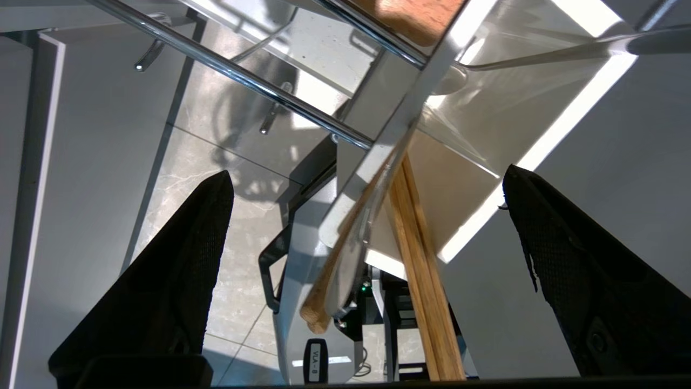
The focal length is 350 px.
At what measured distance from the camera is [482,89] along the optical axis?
0.778ft

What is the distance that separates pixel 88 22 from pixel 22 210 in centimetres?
19.2

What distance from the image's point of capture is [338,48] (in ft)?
1.679

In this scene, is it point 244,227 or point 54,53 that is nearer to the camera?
point 54,53

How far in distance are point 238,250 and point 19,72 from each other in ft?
2.257

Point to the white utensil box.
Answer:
(518, 108)

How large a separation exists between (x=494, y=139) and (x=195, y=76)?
25.74 inches

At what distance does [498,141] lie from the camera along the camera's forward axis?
0.202 meters

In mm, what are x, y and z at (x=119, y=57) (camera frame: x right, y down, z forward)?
(-255, -160, 391)

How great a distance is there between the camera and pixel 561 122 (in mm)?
171

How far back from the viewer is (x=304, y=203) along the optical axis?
0.597m

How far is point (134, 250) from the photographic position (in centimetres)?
89.7

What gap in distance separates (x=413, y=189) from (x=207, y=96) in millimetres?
623

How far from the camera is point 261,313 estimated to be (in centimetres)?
102.8

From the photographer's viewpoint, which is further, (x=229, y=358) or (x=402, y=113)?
(x=229, y=358)

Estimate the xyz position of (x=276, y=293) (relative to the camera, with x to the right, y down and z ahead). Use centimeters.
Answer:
(-13.9, 19.1, 70.5)

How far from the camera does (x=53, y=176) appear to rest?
0.362 metres

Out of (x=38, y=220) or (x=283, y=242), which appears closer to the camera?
(x=38, y=220)
